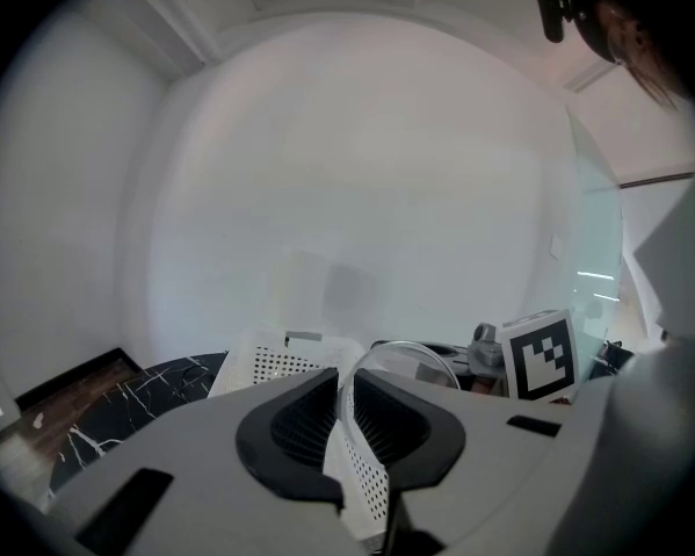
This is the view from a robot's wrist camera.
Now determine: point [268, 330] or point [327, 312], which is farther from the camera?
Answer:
point [327, 312]
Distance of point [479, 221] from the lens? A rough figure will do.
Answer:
approx. 51 centimetres
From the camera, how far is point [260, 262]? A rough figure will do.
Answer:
approx. 55 centimetres
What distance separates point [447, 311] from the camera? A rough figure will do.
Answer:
approx. 55 centimetres
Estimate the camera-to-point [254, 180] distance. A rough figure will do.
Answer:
approx. 52 centimetres
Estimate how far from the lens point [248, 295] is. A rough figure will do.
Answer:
approx. 57 centimetres
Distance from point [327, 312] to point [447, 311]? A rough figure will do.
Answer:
approx. 41 centimetres
